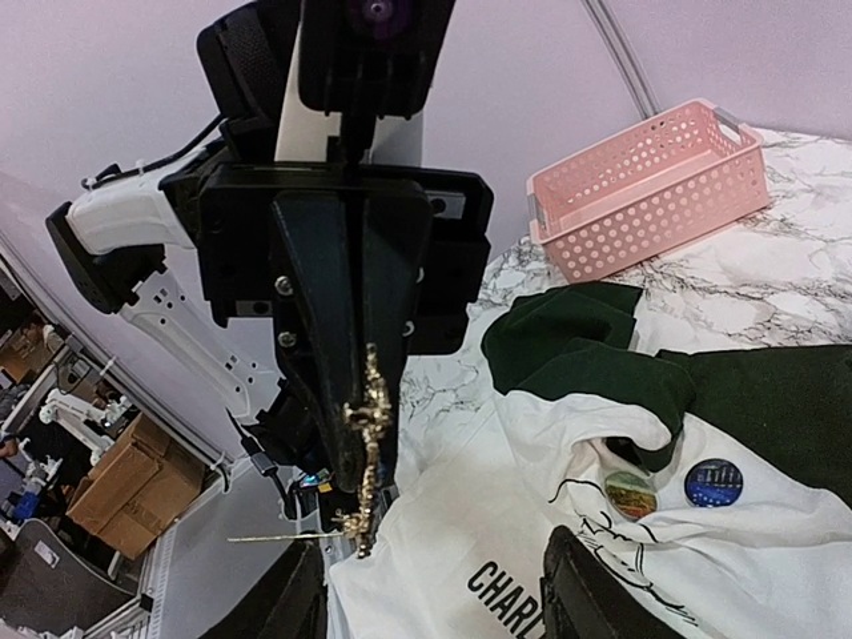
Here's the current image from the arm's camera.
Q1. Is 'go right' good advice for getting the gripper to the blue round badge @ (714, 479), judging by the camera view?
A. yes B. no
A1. A. yes

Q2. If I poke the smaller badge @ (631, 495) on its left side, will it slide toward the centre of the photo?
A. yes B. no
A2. B. no

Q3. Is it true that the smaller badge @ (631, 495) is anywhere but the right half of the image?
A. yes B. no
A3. B. no

